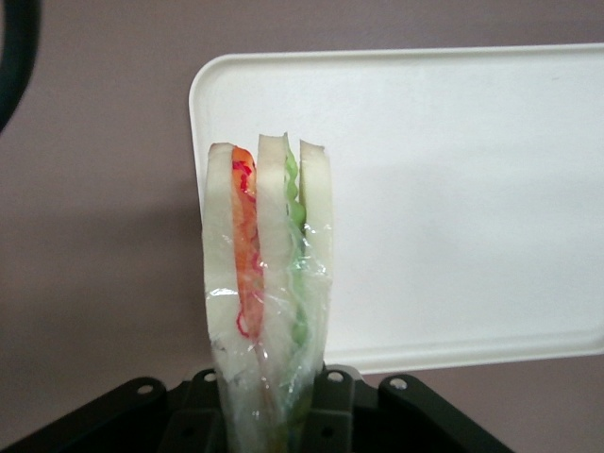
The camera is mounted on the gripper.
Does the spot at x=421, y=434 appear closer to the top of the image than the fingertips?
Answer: No.
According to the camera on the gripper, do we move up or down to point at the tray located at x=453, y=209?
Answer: Go up to aim at the tray located at x=453, y=209.
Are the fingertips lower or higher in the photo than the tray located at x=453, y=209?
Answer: In the photo, the fingertips appear lower than the tray located at x=453, y=209.
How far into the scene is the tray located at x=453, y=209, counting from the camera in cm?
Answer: 30.7 cm.
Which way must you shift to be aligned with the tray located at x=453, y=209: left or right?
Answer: Easy: right.
